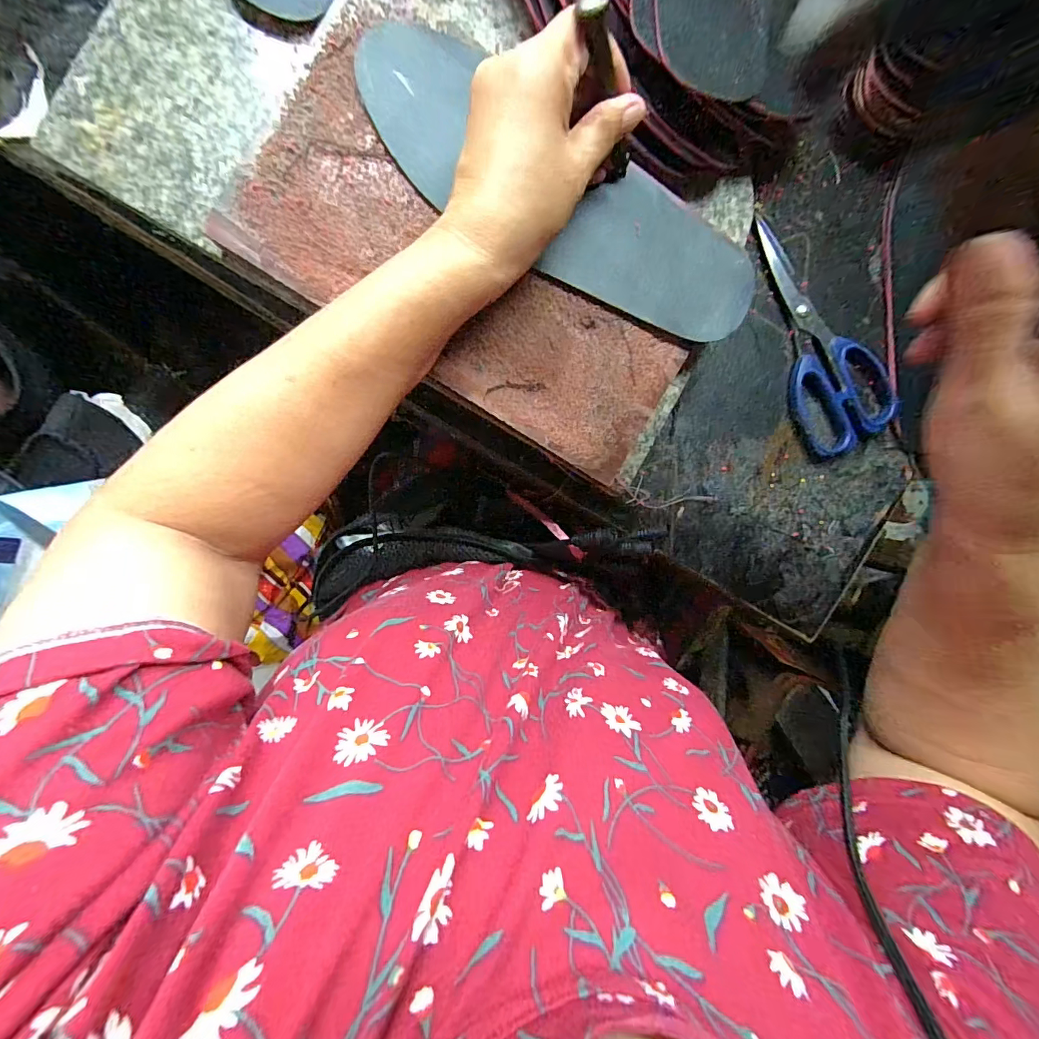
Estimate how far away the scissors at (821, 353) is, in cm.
34.5
